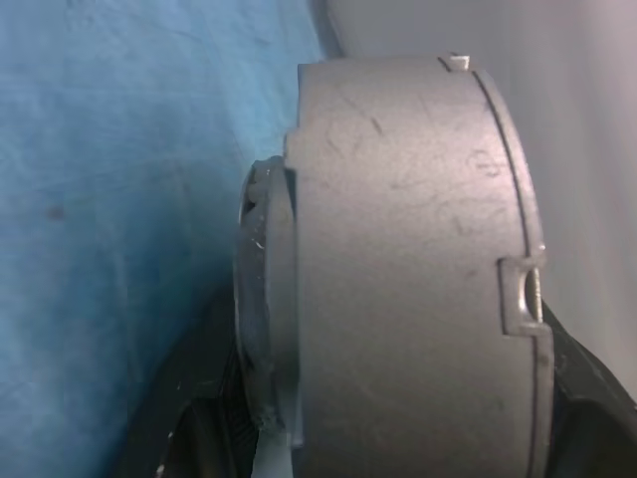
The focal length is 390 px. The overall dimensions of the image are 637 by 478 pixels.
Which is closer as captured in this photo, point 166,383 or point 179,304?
point 166,383

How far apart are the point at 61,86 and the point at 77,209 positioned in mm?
31

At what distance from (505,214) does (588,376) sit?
0.03 metres

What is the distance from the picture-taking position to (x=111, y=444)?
0.218ft

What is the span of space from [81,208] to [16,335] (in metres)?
0.03

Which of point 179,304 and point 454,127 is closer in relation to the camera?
point 454,127

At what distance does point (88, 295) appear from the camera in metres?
0.07

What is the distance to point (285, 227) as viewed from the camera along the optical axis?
0.197 feet

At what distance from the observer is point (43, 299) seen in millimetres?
68

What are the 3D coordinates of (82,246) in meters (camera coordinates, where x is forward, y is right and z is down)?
(0.077, -0.048, 0.001)

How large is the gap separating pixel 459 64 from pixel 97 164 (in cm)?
8.0

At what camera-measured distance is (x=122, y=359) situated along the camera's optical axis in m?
0.07

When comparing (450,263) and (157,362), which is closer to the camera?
(450,263)

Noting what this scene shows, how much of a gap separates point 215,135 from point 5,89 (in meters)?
0.06

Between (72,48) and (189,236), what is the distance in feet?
0.18

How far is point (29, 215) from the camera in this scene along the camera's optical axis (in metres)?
0.07

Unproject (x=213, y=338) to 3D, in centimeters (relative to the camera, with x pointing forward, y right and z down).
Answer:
(7.6, -2.1, 1.9)

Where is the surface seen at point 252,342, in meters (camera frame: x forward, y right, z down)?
(0.064, -0.011, 0.017)

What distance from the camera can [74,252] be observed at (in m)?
0.07

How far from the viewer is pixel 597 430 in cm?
6.1

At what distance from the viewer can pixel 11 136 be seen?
0.07 m
